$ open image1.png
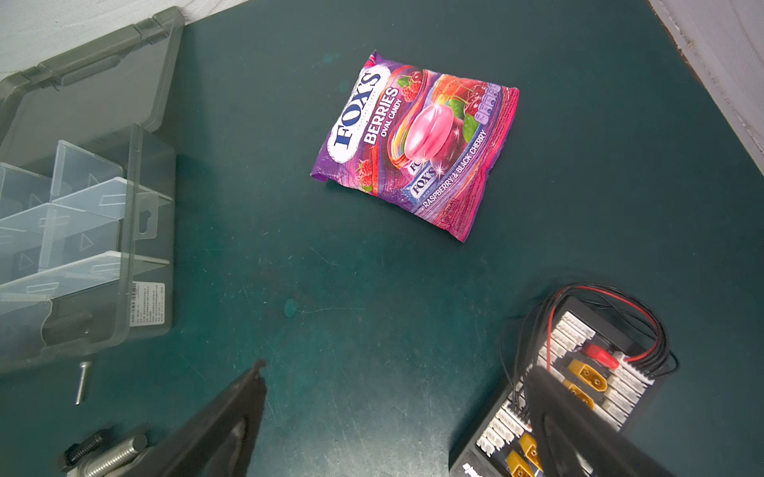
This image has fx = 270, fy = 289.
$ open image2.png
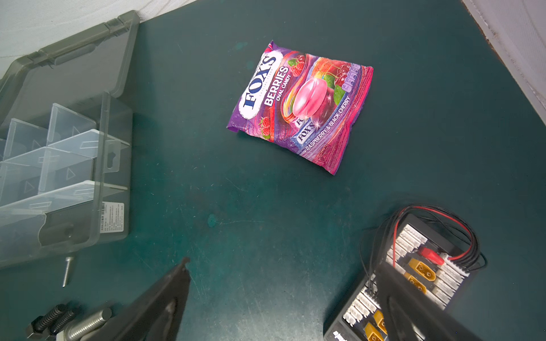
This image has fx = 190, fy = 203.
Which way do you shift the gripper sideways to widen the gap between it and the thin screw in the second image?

right

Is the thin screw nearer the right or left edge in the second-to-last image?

left

